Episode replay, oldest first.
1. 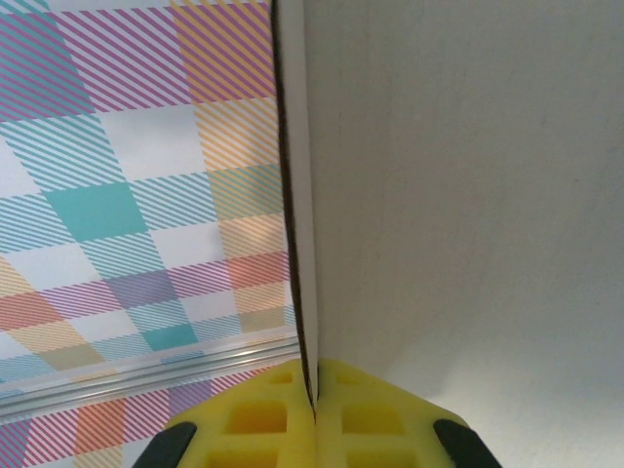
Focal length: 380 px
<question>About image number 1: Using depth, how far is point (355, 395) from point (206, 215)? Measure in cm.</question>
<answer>45.2 cm.</answer>
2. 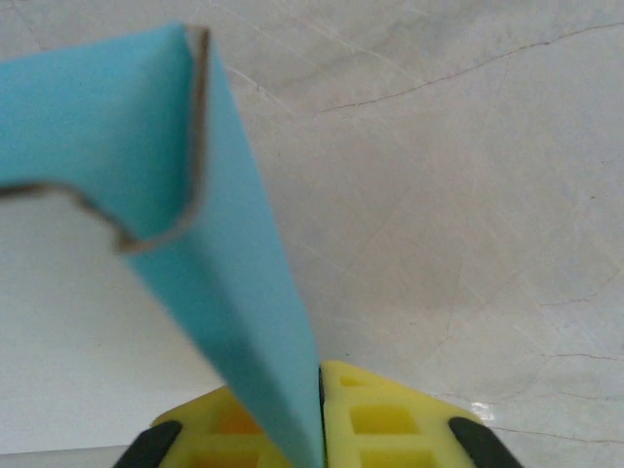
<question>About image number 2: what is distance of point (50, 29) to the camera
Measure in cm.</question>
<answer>12.4 cm.</answer>
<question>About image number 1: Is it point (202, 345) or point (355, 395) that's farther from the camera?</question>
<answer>Point (202, 345).</answer>
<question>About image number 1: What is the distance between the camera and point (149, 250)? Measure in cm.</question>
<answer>52.3 cm.</answer>
